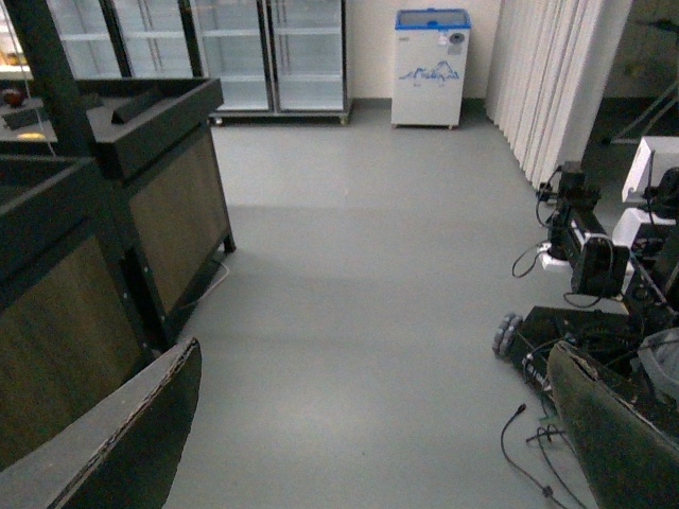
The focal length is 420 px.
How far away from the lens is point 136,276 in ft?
3.680

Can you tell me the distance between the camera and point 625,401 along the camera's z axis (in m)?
0.077

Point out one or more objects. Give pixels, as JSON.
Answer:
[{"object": "small white-and-blue freezer", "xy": [430, 53]}]

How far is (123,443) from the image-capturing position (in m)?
0.070

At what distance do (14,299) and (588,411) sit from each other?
96.5cm

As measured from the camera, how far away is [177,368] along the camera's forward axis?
8.5 centimetres

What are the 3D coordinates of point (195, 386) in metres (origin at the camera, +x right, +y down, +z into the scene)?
(-0.033, 0.029, 0.096)

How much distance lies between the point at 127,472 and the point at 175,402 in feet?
0.052

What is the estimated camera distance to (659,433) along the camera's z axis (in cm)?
7.0

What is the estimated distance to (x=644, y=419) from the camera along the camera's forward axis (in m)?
0.073

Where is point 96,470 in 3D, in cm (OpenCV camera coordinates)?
(-3.7, 3.2, 6.3)

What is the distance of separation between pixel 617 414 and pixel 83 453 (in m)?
0.092

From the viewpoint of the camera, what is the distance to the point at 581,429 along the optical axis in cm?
8.8

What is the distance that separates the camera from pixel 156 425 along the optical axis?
7.9 cm
